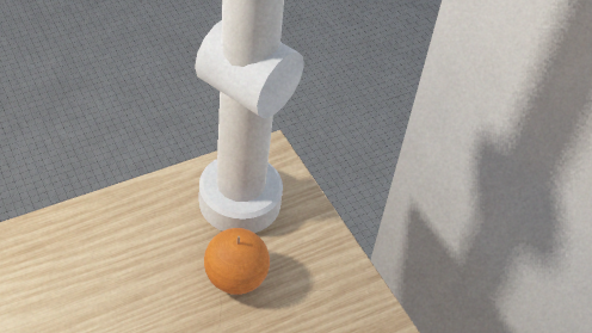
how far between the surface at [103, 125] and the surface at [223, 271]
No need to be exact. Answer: 1.14 m.
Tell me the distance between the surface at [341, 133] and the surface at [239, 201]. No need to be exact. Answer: 1.06 m.
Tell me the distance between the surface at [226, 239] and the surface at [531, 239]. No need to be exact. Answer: 0.37 m.
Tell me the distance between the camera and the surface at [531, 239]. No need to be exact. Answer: 0.97 m.
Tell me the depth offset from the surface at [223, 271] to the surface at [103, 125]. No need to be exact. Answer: 1.06 m.
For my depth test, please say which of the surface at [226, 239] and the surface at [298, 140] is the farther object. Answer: The surface at [298, 140].
